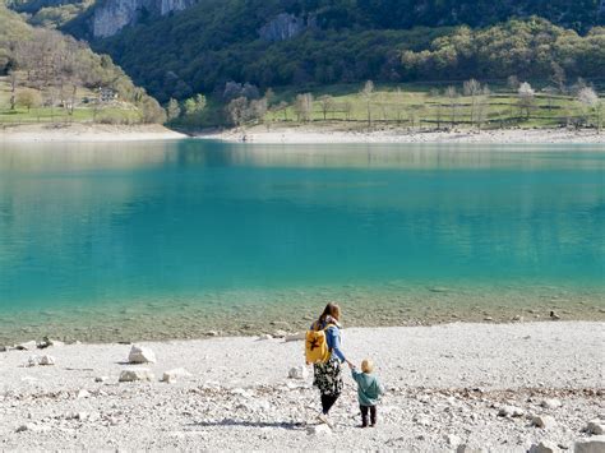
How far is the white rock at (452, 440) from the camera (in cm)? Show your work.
Endpoints: (445, 436), (460, 443)
True span ≈ 26.9 cm
Apparent span = √((460 − 445)² + (443 − 436)²) = 17 px
Focal length ≈ 730 px
Distance from the camera = focal length × true span / apparent span = 730 × 26.9 / 17 = 1155.1 cm
